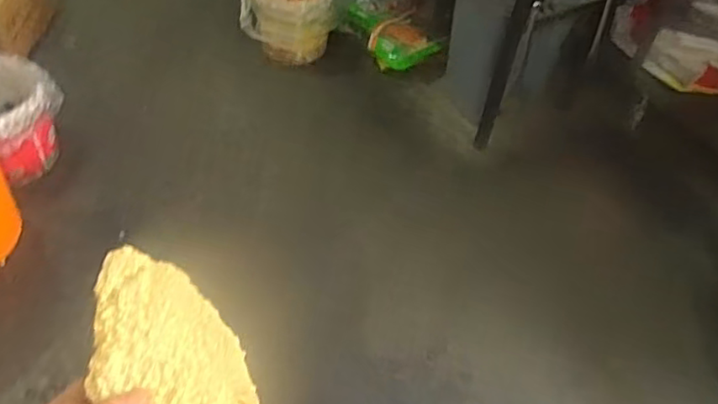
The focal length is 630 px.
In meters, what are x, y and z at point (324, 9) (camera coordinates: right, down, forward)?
(-0.115, -0.638, 2.028)

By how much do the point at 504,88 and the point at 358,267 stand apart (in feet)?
2.10

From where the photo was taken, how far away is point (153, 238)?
1.62 metres

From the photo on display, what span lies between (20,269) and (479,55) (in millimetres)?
1406

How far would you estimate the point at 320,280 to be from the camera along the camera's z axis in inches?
63.47

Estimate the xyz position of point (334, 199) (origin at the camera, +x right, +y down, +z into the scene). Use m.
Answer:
(-0.071, -0.012, 1.807)

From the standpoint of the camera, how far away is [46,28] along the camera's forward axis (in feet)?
7.32

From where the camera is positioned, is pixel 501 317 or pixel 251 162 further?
pixel 251 162

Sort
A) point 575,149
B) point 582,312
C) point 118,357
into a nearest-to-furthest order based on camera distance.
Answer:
point 118,357, point 582,312, point 575,149

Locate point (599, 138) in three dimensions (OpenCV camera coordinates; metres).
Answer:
(0.737, -0.201, 1.925)

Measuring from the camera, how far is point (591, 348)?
1.63 metres

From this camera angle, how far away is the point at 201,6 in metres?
2.42

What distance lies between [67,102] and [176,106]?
1.128 ft

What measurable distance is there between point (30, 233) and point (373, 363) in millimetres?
956

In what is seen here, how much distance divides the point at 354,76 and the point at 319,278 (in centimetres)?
82.6

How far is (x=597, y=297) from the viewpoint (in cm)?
174.9

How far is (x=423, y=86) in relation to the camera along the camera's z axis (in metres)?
2.08

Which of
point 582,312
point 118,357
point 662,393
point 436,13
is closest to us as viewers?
point 118,357

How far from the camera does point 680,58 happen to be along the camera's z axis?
5.953 feet

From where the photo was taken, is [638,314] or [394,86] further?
[394,86]

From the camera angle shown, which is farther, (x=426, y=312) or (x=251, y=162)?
(x=251, y=162)

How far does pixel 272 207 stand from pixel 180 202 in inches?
9.86

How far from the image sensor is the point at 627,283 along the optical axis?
1.80 meters
